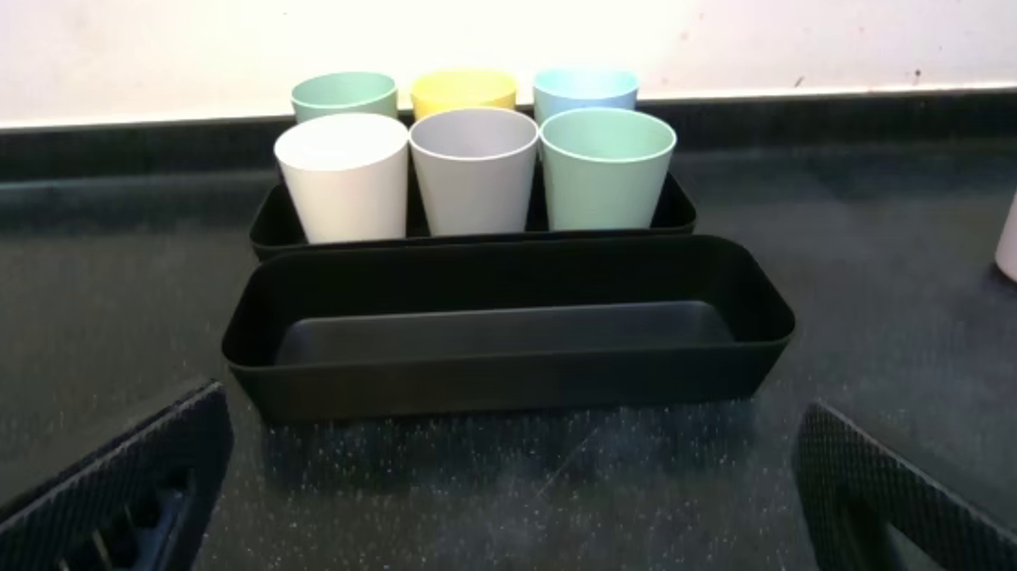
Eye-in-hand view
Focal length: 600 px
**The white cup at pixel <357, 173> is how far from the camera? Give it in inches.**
13.4 inches, roughly.

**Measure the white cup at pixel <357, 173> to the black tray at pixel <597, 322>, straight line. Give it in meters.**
That's roughly 0.167 meters.

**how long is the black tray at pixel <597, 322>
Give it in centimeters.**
Around 28.4 centimeters, longest side.

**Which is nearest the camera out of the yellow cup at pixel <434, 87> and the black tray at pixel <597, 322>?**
The black tray is nearer the lens.

